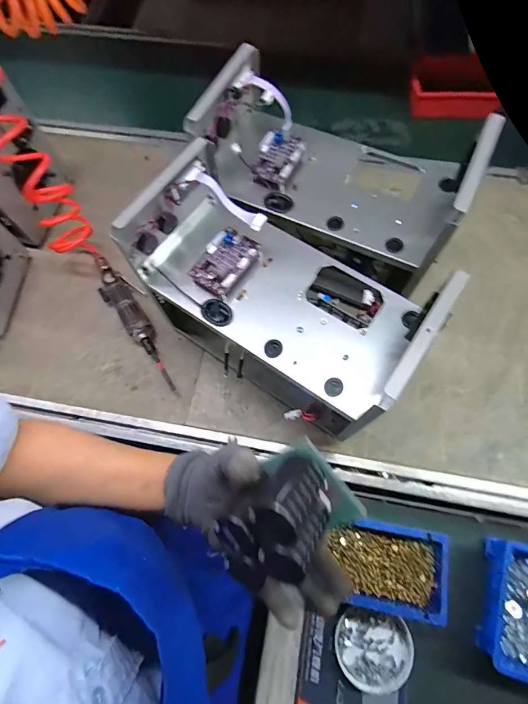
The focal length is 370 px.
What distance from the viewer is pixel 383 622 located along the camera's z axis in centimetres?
49.9

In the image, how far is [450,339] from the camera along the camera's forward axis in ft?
2.211

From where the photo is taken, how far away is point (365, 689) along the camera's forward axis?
48.2 cm

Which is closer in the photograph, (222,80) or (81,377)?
(222,80)

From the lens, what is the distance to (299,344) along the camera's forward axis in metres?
0.484

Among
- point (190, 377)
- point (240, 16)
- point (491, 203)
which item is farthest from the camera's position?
point (240, 16)

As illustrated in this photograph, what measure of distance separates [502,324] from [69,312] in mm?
801

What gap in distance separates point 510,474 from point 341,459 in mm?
259

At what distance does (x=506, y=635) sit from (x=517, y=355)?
0.420 meters

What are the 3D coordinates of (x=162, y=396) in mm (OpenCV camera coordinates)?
(-178, 79, 655)

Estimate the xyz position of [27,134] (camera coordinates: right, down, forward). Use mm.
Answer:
(-404, -372, 637)

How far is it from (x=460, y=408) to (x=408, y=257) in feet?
0.903

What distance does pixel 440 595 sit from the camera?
1.508ft

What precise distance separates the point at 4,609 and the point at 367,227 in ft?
1.815

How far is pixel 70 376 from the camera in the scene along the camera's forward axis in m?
0.667

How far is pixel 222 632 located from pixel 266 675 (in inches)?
6.22

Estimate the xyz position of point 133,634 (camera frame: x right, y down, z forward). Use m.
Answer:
(-0.097, 0.210, 0.277)

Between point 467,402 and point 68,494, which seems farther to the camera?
point 467,402

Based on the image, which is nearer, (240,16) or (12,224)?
(12,224)

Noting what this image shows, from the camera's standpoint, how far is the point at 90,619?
24.4 centimetres

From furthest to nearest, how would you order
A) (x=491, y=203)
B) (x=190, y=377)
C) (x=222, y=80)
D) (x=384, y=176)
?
(x=491, y=203), (x=190, y=377), (x=384, y=176), (x=222, y=80)

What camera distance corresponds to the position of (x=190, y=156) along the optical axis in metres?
0.463

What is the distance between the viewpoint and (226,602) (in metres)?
0.439
